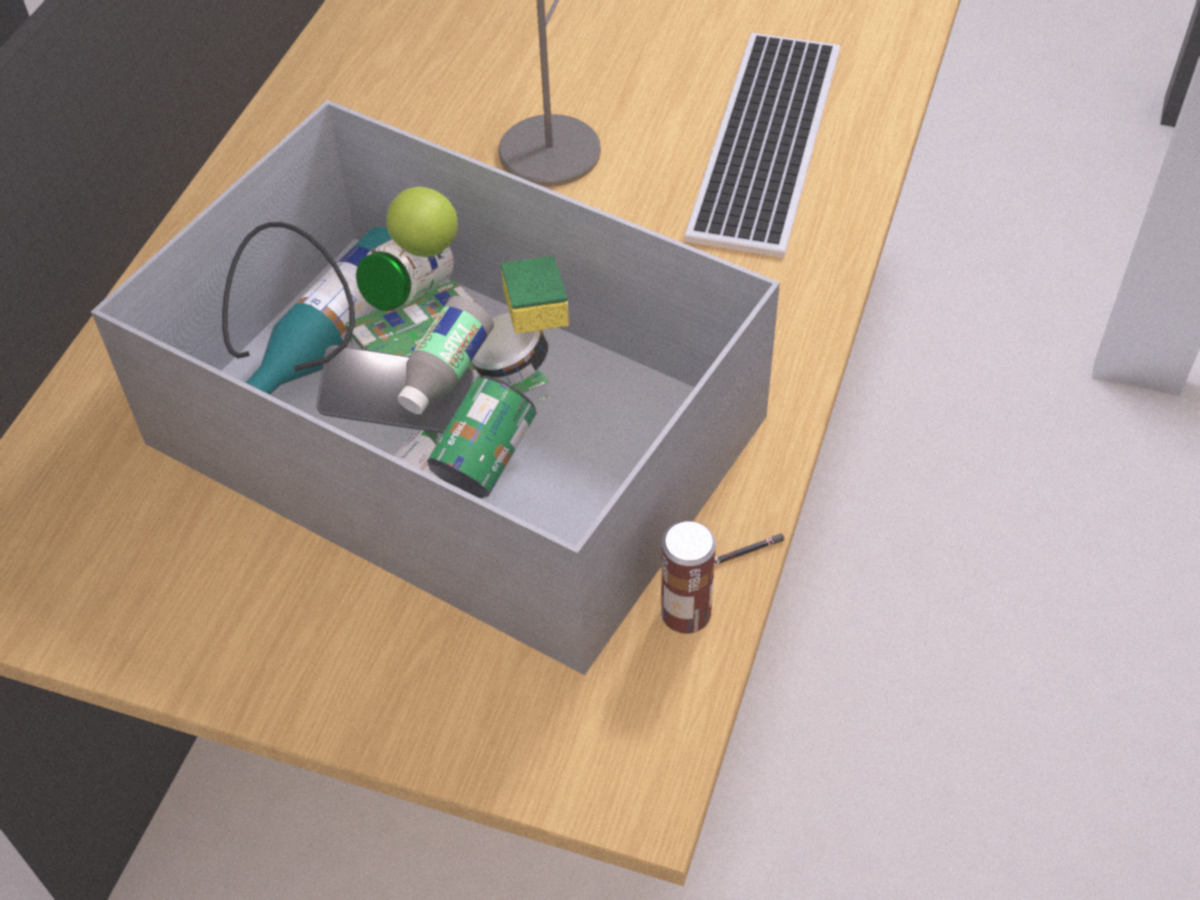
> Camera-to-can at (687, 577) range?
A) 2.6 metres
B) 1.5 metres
B
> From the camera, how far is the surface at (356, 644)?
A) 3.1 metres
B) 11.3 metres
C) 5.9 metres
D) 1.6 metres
D
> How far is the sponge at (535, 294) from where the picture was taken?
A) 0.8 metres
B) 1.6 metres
B
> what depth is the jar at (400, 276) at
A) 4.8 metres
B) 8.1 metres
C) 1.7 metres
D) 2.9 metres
C
